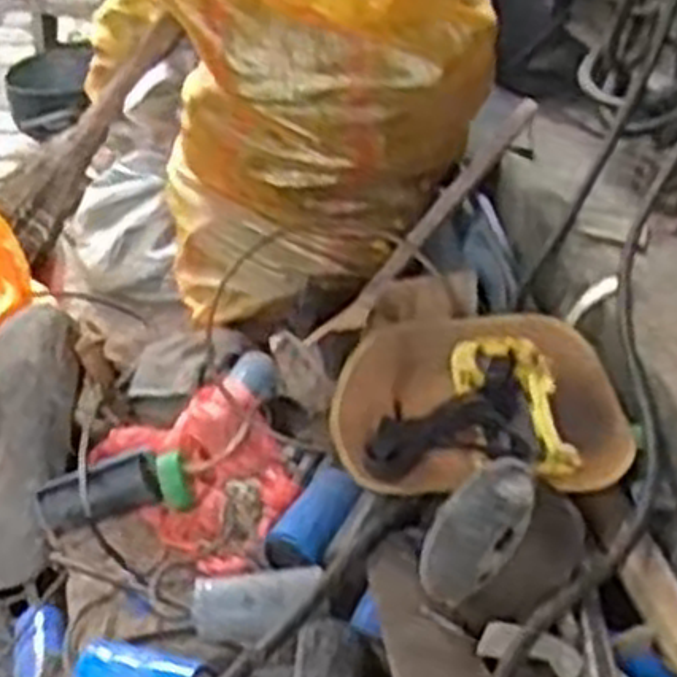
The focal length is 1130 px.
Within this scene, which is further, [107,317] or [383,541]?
[107,317]

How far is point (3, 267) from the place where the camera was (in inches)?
49.74

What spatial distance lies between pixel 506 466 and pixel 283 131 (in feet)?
1.41

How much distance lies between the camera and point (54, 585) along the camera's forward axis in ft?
3.49

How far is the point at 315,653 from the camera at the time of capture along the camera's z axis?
2.785 feet

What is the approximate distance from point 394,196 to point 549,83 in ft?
1.96

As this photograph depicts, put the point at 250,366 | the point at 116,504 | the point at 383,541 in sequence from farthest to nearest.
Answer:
the point at 250,366 > the point at 116,504 > the point at 383,541

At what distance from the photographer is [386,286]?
3.823ft

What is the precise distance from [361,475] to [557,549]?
0.658 feet

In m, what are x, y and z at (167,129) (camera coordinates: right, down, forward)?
(-0.222, -0.272, 1.459)

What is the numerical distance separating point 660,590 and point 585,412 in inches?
8.62

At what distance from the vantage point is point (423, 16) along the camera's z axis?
3.485ft

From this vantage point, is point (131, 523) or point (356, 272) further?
point (356, 272)

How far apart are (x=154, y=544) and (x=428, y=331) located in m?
0.32

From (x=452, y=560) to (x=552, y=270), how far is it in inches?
18.02

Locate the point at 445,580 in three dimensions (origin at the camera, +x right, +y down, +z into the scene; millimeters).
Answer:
(82, 187, 891)

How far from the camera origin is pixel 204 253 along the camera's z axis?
1284 millimetres

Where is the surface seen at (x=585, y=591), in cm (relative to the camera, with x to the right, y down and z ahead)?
(17.9, 18.5, 85.0)

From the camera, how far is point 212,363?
3.849 ft

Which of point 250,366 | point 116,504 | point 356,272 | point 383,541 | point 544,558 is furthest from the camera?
point 356,272

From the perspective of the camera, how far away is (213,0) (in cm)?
111.2

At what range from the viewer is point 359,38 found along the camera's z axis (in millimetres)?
1101

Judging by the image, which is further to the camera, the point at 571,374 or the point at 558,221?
the point at 558,221
